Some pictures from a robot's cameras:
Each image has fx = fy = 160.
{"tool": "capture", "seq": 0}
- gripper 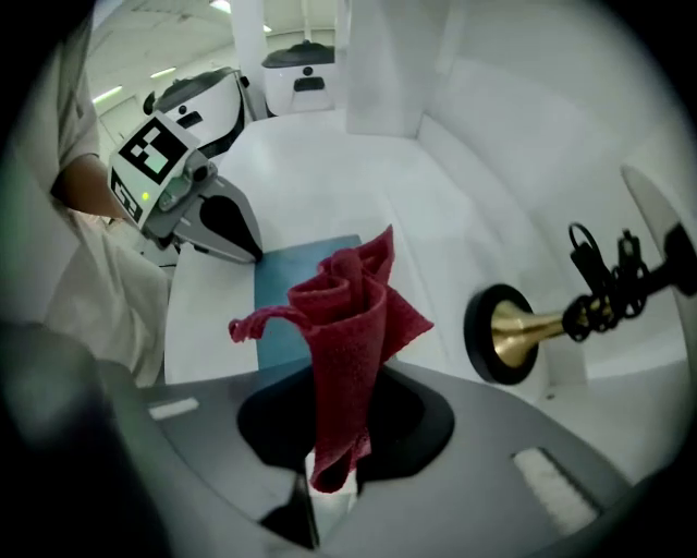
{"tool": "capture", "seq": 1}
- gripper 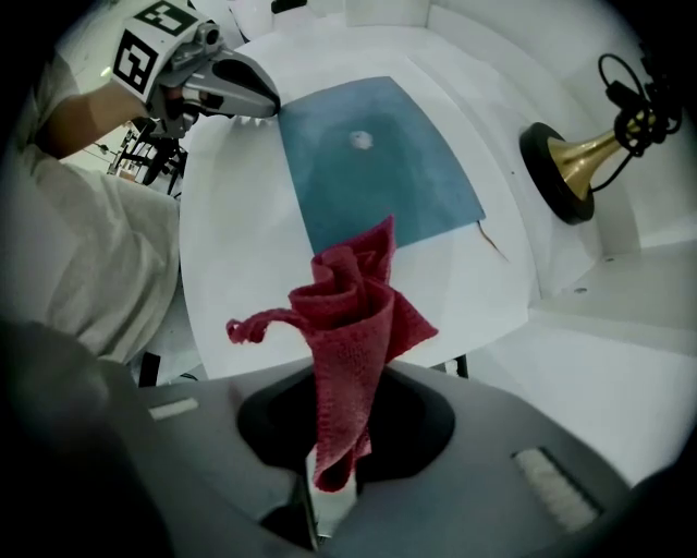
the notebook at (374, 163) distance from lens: 12.3 centimeters.
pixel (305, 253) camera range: 13.2 centimeters.
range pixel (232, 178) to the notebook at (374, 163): 15.0 centimeters.
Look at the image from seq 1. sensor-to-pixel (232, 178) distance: 14.0 centimeters.
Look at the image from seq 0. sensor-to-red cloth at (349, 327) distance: 6.8 centimeters.
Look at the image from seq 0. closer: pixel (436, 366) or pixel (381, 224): Pixel (436, 366).
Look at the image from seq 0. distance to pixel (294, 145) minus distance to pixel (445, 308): 15.3 centimeters.
